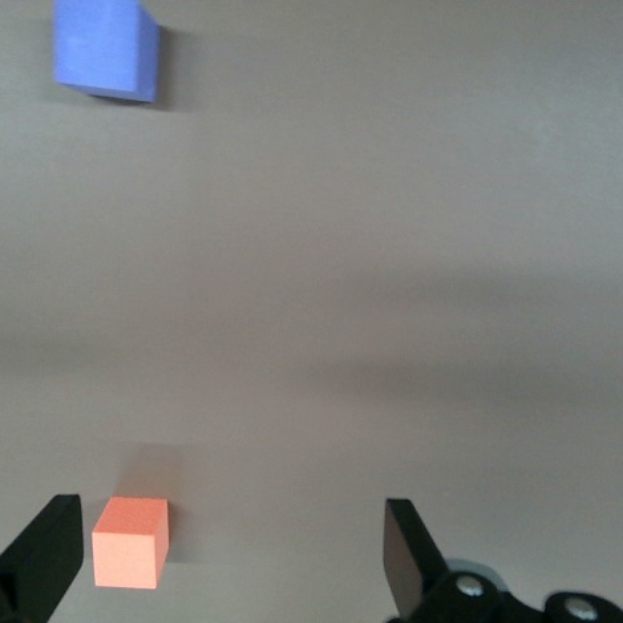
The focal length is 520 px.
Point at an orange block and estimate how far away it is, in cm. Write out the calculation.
Position in the image: (132, 542)
Edges: (130, 497), (130, 587)
Span in the image = 587 − 497 = 90 px
True span ≈ 8.5 cm
Distance from the camera = focal length × true span ÷ span in the image = 520 × 8.5 ÷ 90 = 49.1 cm
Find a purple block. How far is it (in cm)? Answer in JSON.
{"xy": [106, 45], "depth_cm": 36.5}
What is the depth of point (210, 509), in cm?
54.4
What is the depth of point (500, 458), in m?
0.524
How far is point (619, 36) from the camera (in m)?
0.415
